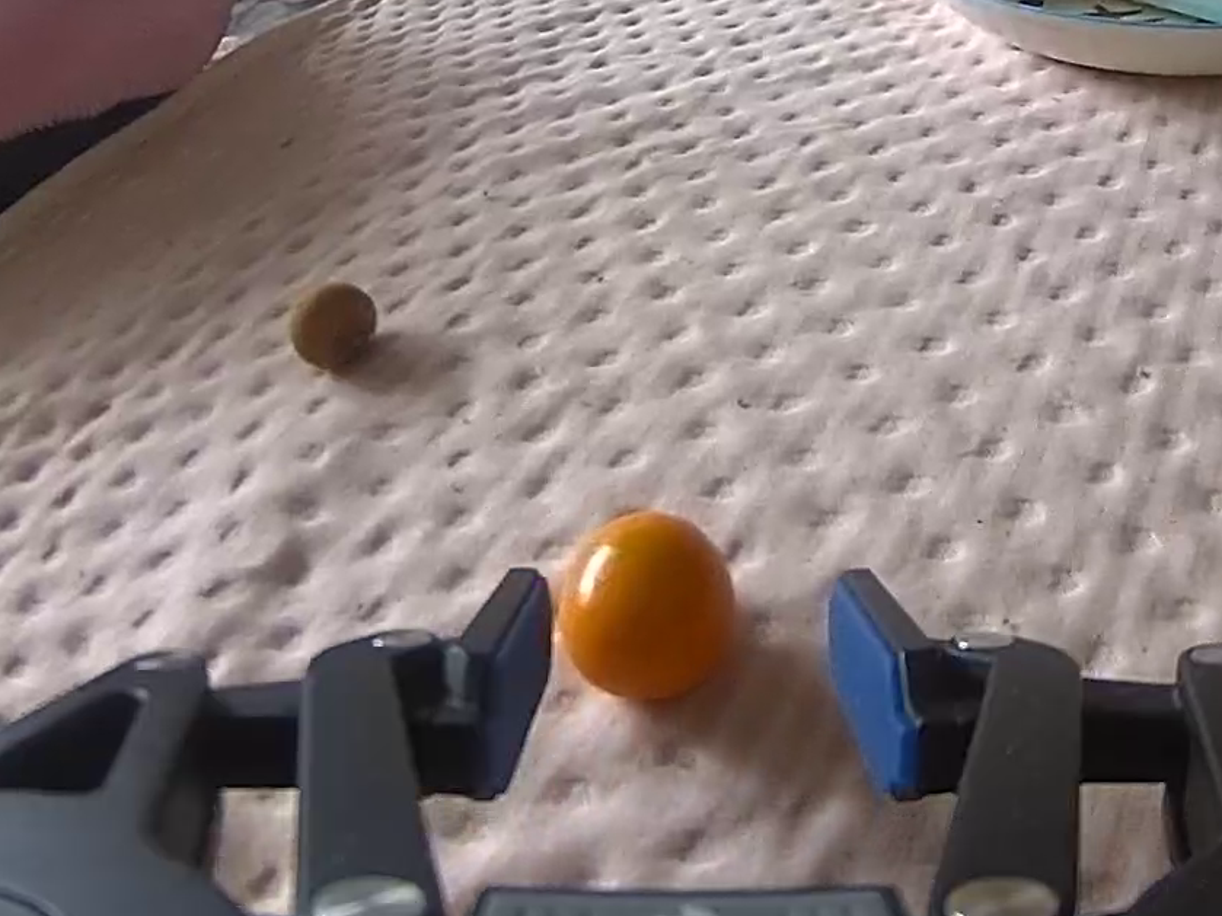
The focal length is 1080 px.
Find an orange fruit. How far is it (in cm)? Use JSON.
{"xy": [643, 589], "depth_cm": 18.0}
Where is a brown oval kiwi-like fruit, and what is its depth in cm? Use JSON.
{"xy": [335, 319], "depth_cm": 28.5}
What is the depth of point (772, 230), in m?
0.314
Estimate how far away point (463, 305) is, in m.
0.308
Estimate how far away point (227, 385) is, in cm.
29.3
